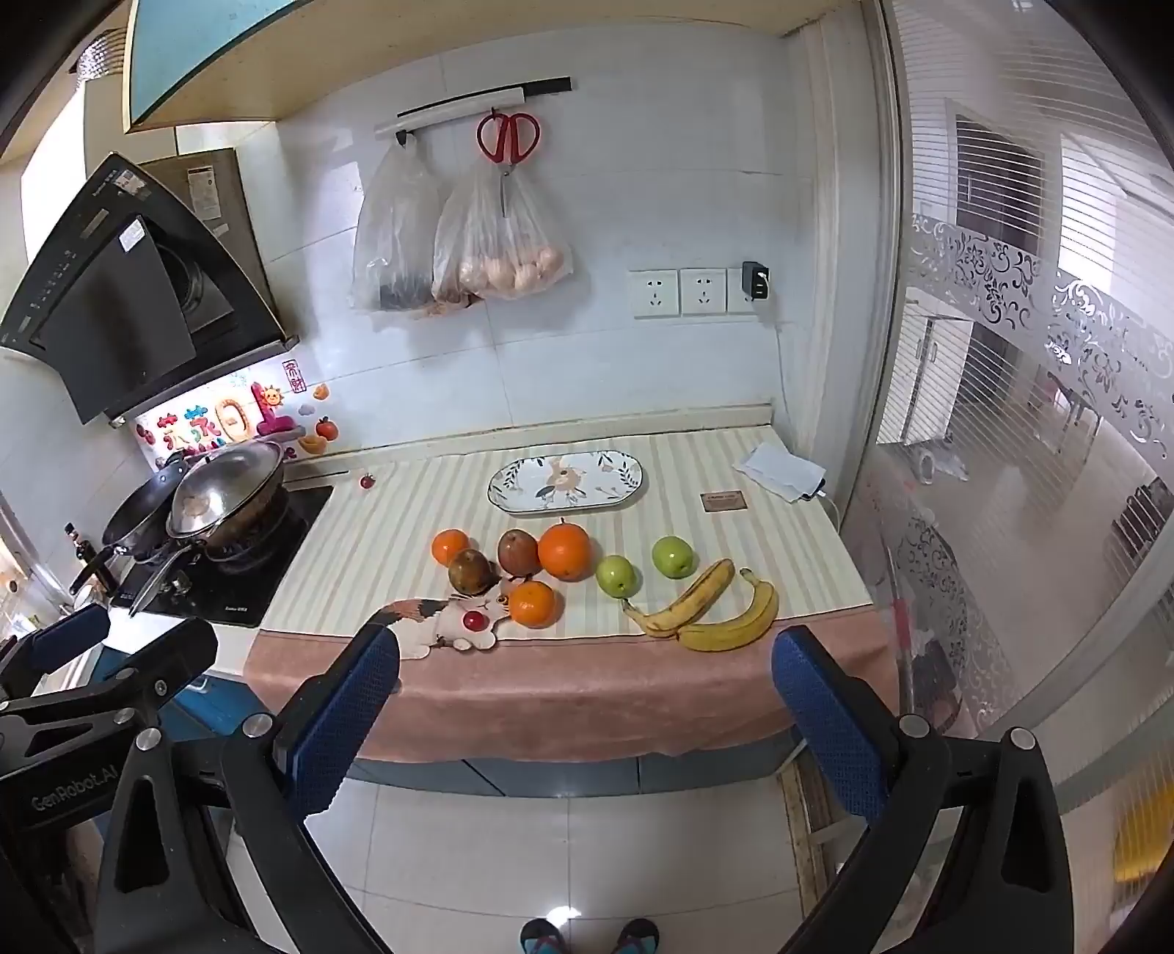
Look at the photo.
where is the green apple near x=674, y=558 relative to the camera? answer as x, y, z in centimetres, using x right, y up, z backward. (12.6, -8.2, -61.3)
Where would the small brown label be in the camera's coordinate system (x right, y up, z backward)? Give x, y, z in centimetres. (24.5, 0.0, -74.2)
